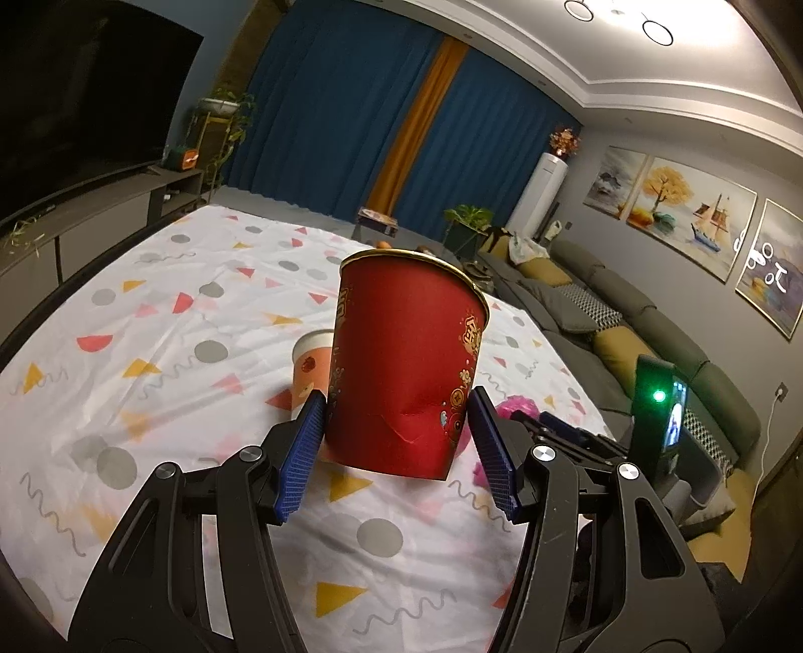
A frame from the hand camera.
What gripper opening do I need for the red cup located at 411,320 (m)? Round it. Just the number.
0.06

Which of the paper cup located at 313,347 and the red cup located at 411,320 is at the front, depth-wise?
red cup

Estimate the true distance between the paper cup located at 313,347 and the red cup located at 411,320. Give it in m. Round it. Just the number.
0.13

